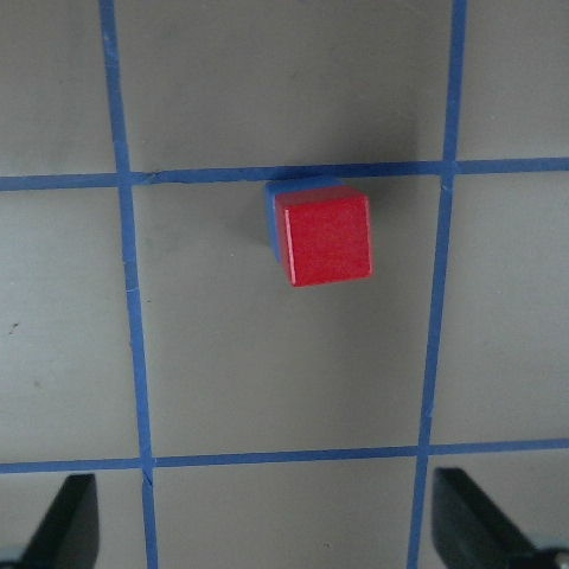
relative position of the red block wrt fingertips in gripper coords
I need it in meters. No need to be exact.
You'd move 0.05 metres to the right, 0.08 metres up and 0.16 metres forward.

